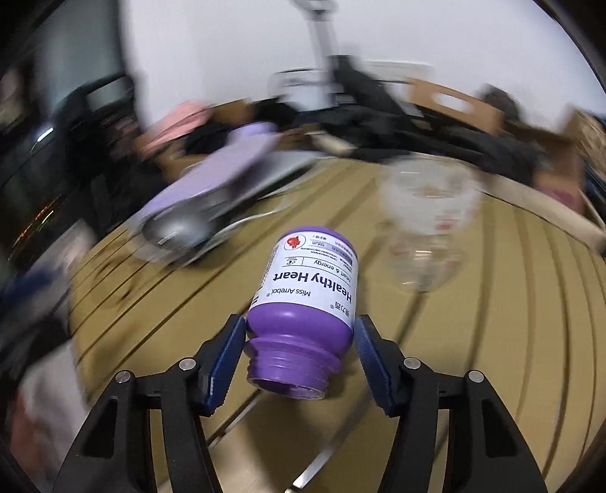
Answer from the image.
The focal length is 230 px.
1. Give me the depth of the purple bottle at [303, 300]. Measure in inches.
4
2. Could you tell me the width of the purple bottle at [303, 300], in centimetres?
5
